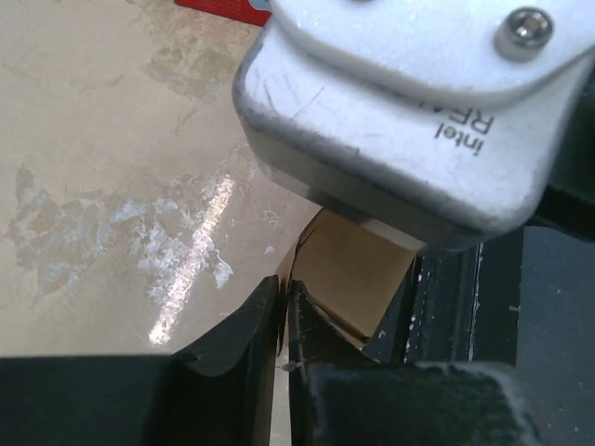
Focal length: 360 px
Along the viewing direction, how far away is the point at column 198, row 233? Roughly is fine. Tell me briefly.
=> About 330 mm from the camera.
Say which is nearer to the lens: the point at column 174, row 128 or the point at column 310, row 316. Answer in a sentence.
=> It's the point at column 310, row 316.
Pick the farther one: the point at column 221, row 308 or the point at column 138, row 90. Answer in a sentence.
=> The point at column 138, row 90 is farther.
